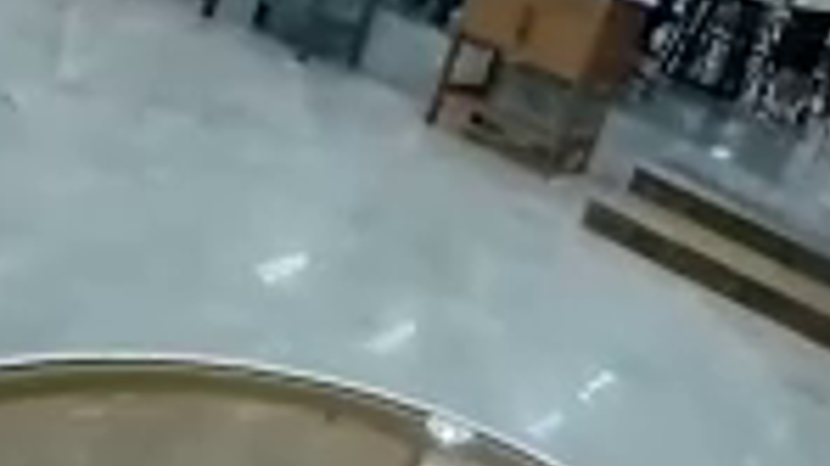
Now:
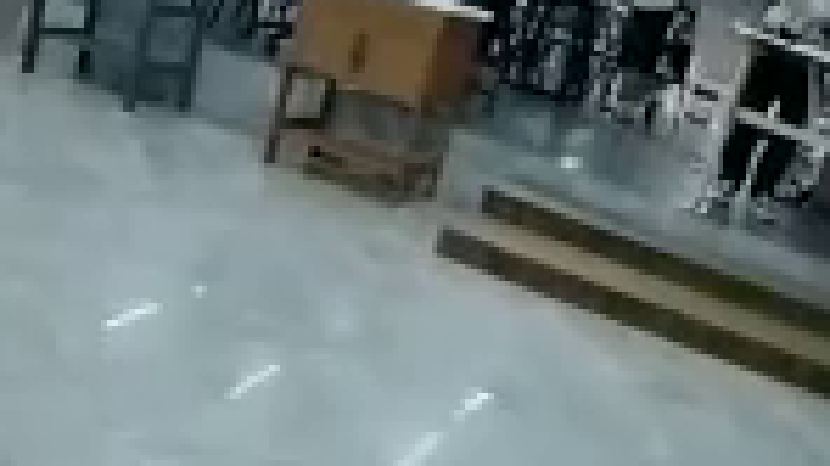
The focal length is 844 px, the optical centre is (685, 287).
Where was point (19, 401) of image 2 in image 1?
[168, 312]
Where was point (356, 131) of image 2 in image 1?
[516, 102]
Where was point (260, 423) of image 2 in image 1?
[397, 360]
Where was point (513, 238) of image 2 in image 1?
[658, 219]
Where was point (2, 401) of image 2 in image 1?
[152, 310]
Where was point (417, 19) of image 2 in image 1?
out of view
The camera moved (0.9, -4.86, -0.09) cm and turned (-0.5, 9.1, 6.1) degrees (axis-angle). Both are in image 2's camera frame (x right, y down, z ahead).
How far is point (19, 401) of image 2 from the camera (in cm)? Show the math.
Same point in image 1: (168, 312)
Lens distortion: too large to triangulate
Depth ≈ 116.9 cm
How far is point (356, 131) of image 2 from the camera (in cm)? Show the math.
Same point in image 1: (516, 102)
Lens distortion: too large to triangulate
Depth ≈ 321.4 cm
